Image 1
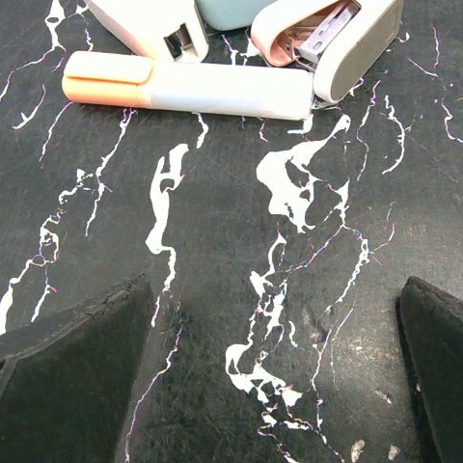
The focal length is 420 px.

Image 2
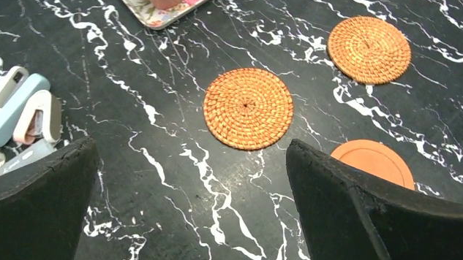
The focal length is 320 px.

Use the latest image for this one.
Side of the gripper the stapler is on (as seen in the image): left
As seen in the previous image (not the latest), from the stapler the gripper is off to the left.
